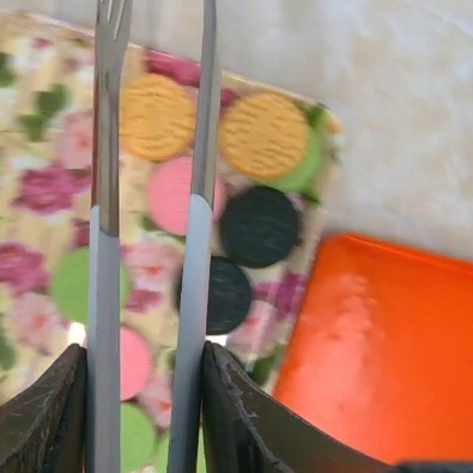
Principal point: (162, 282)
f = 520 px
(1) If the camera's axes are x right, y down, z forward, what are the coordinates of the orange lid relative to the camera, in cm?
Solution: (18.1, 4.9, 31.7)
